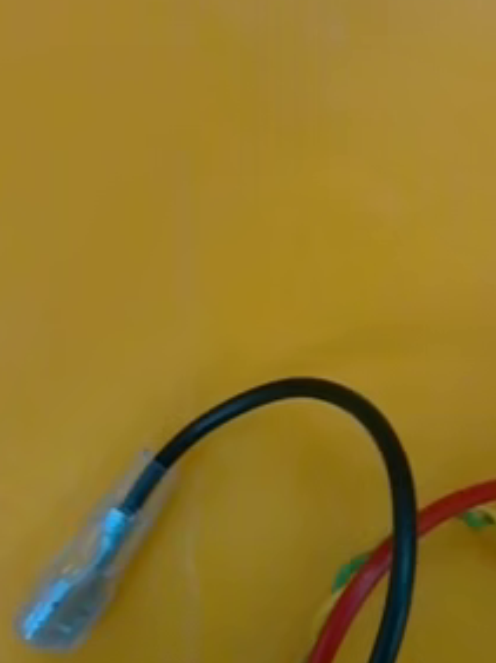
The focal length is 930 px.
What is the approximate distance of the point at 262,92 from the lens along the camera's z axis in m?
0.09

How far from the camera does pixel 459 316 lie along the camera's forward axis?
9.3 cm

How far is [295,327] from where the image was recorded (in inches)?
3.72

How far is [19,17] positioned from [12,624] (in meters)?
0.06

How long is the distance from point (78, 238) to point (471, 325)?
1.58 inches

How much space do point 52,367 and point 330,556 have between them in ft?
0.11

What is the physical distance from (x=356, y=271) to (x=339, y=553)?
2.9cm

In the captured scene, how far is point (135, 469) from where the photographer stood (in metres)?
0.10

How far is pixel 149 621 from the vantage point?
97mm

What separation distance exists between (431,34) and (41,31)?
0.123ft

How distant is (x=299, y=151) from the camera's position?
0.09 metres

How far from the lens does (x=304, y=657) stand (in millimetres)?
97

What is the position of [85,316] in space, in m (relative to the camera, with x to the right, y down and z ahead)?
(-0.016, -0.001, 0.096)

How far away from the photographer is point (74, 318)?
0.10 meters

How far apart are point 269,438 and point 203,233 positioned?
0.02m

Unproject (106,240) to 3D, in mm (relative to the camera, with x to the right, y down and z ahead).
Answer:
(-14, -9, 95)

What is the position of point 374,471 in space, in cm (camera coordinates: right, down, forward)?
(1.3, 1.5, 9.5)

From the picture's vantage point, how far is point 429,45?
0.09 m
